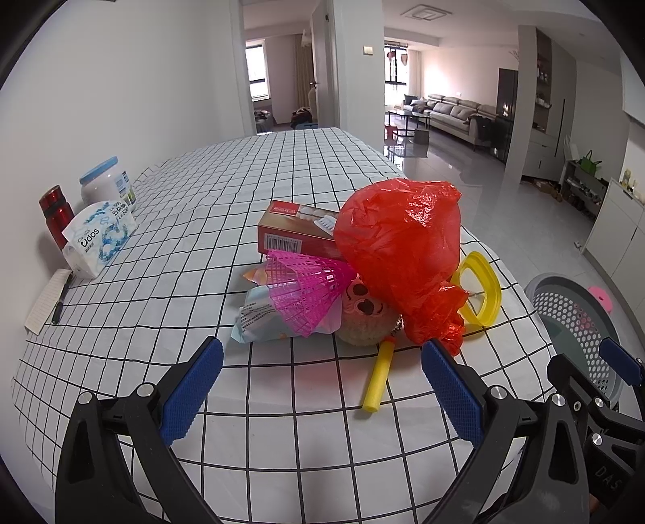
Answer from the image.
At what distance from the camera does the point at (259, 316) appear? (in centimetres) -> 20.3 cm
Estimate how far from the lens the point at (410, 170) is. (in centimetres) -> 254.6 cm
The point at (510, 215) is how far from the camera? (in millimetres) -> 1821 mm
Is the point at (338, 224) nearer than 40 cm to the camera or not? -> yes
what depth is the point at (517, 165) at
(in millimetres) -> 2382 mm
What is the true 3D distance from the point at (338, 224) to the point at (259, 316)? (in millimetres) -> 101 mm
